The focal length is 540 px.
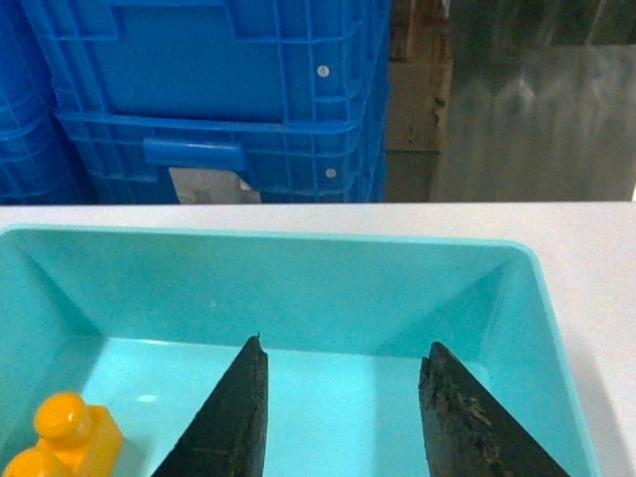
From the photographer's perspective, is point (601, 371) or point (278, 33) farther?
point (278, 33)

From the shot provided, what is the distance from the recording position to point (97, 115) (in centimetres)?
52.1

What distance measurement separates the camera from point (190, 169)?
0.551 m

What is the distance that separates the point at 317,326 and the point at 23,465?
17.6cm

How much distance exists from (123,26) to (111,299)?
0.250 m

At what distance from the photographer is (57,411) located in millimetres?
269

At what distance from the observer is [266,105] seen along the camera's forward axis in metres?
0.488

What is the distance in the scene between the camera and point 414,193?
102.1 centimetres

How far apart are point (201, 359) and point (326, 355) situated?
84mm

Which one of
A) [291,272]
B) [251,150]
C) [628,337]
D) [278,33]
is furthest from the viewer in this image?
[251,150]

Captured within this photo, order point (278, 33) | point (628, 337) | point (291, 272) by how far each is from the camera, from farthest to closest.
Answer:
1. point (278, 33)
2. point (628, 337)
3. point (291, 272)

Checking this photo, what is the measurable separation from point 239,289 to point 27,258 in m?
0.136

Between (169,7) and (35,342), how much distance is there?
0.282 m

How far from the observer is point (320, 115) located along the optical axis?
48.4 centimetres

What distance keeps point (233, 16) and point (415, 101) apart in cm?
56.2

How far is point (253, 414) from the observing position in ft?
0.257

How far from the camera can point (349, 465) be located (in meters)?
0.304

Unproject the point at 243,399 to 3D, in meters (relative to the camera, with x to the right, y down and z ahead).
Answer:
(-0.011, 0.024, 0.080)

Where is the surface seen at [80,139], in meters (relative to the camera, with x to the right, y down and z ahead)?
(-0.246, -0.102, 0.544)

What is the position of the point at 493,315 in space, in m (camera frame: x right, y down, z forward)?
(0.102, 0.045, 0.317)

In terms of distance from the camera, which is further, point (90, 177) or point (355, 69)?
point (90, 177)

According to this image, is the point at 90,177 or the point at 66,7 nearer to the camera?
the point at 66,7

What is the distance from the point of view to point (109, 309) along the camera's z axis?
0.357 meters
